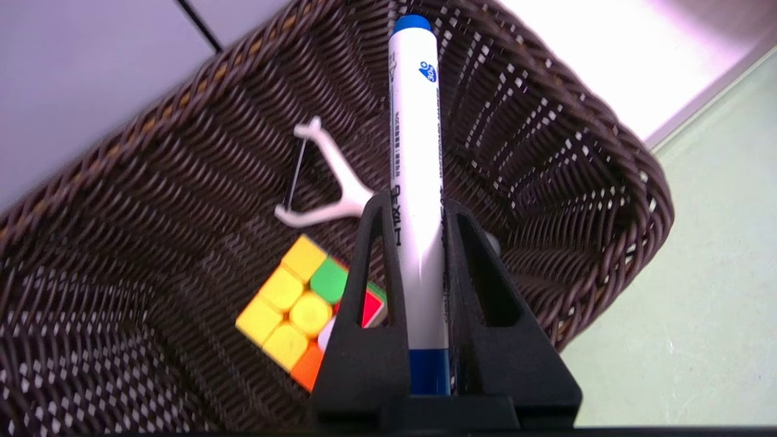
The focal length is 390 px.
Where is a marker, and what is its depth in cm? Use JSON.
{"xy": [414, 81], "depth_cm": 11.4}
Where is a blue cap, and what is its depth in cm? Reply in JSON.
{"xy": [414, 23], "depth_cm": 11.9}
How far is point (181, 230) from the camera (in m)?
0.245
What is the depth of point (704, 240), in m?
0.253
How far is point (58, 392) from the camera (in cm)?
19.0
